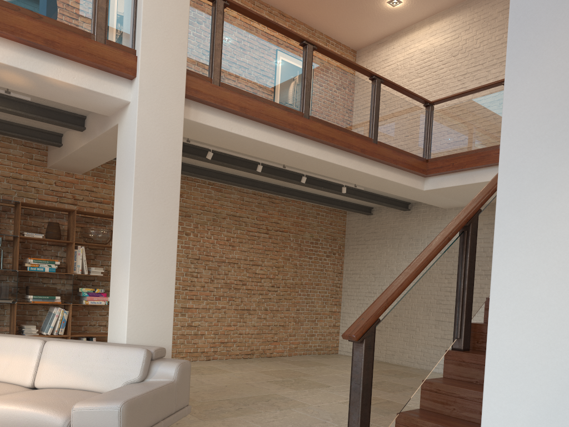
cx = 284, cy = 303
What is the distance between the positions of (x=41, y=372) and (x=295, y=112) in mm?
3735

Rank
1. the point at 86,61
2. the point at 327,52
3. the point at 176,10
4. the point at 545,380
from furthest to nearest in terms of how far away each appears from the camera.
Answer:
the point at 327,52 > the point at 176,10 > the point at 86,61 > the point at 545,380

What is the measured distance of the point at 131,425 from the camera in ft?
9.98

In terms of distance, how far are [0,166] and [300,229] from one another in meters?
5.14

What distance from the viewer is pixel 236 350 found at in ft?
28.4

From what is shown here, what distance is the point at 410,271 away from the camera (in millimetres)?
2935

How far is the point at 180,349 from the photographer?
796cm

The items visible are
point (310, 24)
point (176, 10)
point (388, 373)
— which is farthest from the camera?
point (310, 24)

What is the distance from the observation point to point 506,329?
1.65m

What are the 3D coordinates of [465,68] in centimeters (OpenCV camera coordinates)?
(307, -399, 823)

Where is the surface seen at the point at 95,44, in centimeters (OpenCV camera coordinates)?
(-156, -214, 400)

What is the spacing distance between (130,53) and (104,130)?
0.90 metres

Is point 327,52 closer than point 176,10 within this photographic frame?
No

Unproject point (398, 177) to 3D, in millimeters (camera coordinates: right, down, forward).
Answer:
(1582, -1756, 6743)

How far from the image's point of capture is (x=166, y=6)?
4315mm

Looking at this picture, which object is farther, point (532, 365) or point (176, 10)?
point (176, 10)

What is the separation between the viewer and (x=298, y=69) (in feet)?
18.0

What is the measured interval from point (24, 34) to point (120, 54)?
742 mm

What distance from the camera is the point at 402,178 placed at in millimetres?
6805

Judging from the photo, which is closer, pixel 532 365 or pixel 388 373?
pixel 532 365

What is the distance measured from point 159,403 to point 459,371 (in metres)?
2.08

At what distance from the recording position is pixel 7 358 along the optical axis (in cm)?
391

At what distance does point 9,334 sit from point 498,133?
6.07 metres
